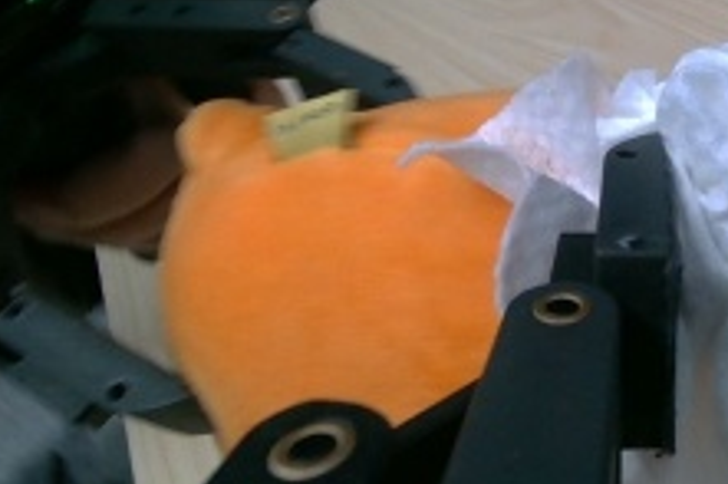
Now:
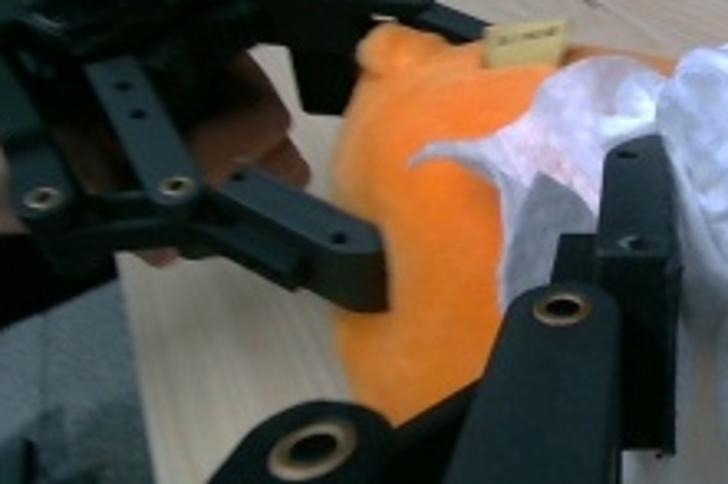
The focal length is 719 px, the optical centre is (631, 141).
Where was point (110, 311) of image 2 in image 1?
hidden
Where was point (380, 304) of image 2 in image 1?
moved
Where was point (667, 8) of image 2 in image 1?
out of view
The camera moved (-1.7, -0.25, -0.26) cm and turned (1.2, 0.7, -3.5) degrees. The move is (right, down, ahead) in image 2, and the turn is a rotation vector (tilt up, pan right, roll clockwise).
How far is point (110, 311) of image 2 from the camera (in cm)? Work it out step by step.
Same point in image 1: hidden, so can't triangulate
Estimated depth: about 142.5 cm
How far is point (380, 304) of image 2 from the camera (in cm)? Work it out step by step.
Same point in image 1: it moved, so can't triangulate
Estimated depth: about 14.1 cm
